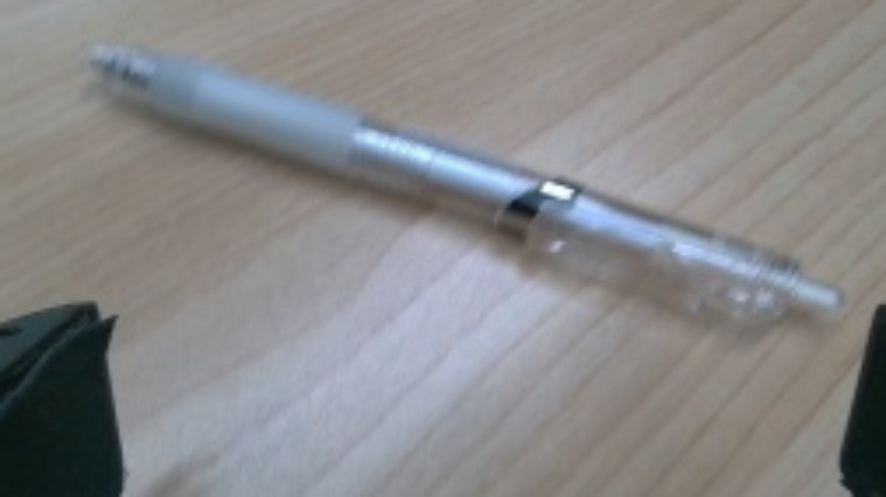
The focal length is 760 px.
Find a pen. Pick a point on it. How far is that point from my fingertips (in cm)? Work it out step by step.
Where the fingertips would meet: at (502, 356), depth ≈ 11.2 cm
Pen: at (695, 267), depth ≈ 14.0 cm
Ahead = object depth - fingertip depth = 14.0 - 11.2 = 2.8 cm
Right of the fingertips ≈ 3.8 cm
Down from the fingertips ≈ -1.6 cm
Total distance = √(ahead² + right² + down²) = √(2.8² + 3.8² + (-1.6)²) = 5.0 cm
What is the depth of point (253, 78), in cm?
14.3
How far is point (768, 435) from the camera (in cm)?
13.7
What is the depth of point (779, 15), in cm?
18.4
